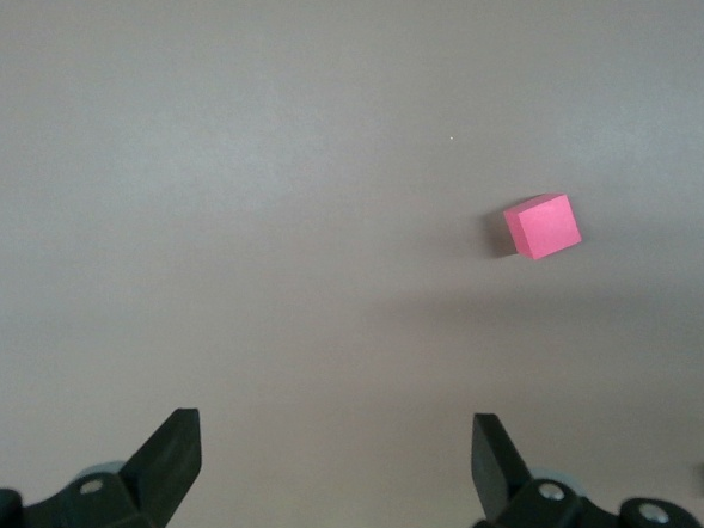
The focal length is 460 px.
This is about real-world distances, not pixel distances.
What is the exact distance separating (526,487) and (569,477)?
643 millimetres

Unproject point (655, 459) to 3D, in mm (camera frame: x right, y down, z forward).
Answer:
(424, 273, 628)

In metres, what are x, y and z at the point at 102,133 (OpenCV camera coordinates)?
(-0.316, -0.166, 0.593)

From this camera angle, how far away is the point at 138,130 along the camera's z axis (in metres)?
0.591

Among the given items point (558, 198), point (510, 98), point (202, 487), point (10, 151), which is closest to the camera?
point (558, 198)

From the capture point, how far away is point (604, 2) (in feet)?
1.777

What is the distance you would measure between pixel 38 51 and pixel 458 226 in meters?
0.565

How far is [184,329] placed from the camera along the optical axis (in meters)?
0.629

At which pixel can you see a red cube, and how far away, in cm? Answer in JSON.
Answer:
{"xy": [542, 226], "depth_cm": 52.7}

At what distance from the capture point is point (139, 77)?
0.580 metres

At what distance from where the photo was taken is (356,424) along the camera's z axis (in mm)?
640

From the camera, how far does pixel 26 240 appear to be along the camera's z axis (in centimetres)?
61.9

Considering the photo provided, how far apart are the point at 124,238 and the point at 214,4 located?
315 mm

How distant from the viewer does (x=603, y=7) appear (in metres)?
0.543

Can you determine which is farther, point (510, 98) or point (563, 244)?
point (510, 98)

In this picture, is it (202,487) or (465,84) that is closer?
(465,84)

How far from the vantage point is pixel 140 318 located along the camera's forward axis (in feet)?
2.067

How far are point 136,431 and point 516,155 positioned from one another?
0.638 m
